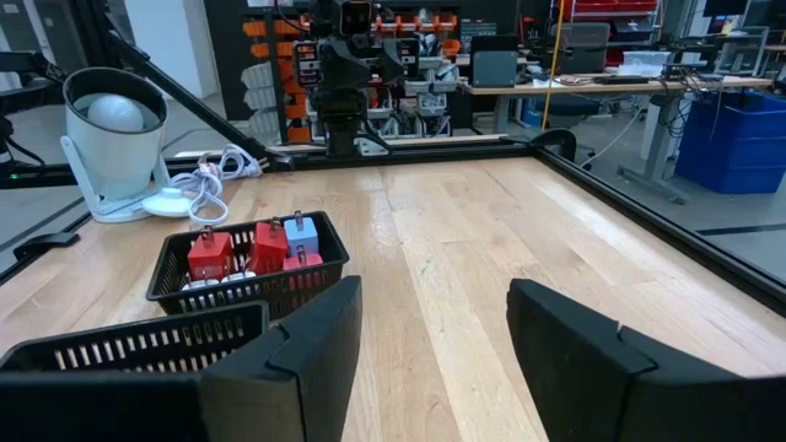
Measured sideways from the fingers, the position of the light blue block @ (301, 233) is 10 cm left.
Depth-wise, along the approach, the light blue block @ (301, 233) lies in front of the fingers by 24 cm.
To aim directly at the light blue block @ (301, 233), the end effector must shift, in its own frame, down.
